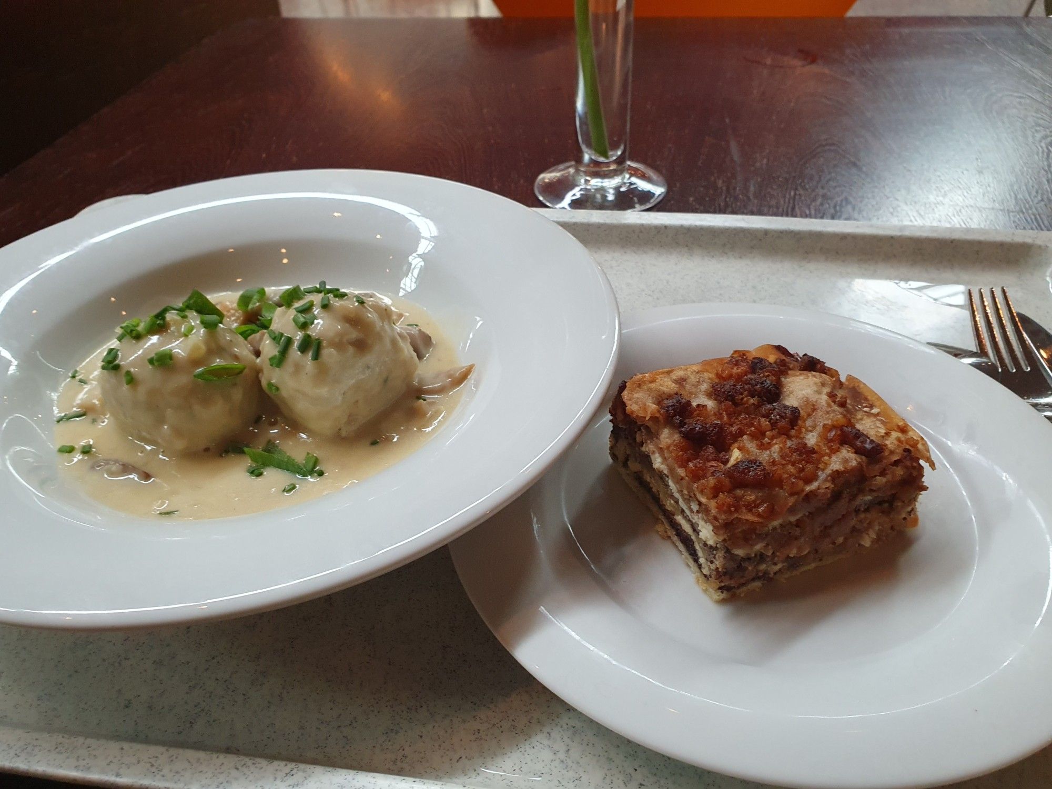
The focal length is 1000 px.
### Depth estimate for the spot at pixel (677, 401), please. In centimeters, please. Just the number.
34.7

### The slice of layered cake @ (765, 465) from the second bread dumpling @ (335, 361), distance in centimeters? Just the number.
15.1

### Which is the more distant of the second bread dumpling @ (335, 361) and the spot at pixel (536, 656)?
second bread dumpling @ (335, 361)

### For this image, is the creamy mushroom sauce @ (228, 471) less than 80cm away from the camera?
yes

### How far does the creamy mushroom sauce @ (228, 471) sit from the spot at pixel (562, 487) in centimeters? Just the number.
11.9

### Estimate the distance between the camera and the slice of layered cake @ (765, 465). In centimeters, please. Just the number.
32.6

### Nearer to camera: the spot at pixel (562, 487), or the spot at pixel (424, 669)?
spot at pixel (424, 669)

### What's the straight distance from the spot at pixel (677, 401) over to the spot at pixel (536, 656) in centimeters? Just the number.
10.4

